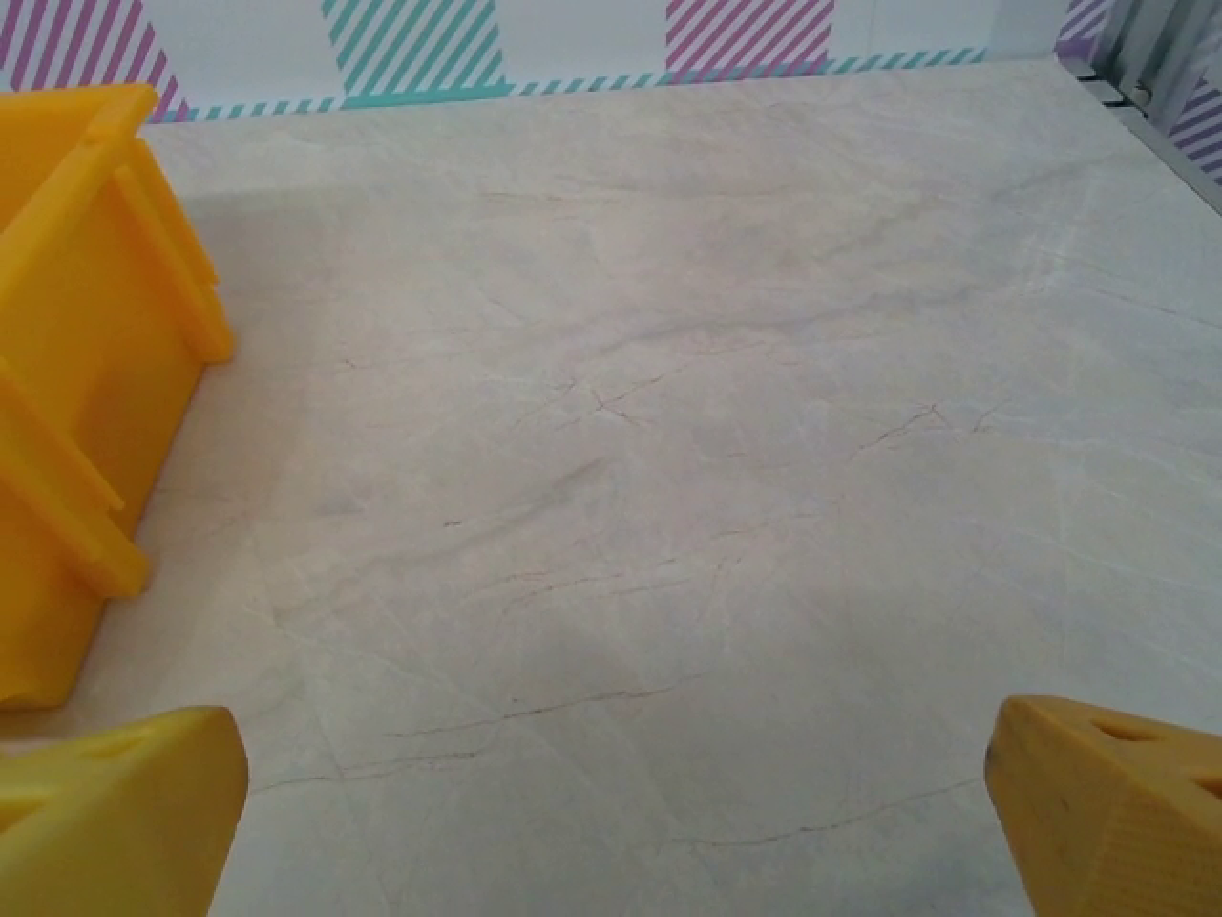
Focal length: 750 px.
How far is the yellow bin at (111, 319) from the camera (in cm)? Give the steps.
Physical size ~ 14.3 cm
Edges: (116, 86), (116, 595)
Size in the image = 595 - 86 = 509 px
Distance = focal length * physical size / size in the image = 750 * 14.3 / 509 = 21.1 cm
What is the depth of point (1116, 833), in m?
0.072
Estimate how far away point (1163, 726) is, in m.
0.080
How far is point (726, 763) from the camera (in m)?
0.160
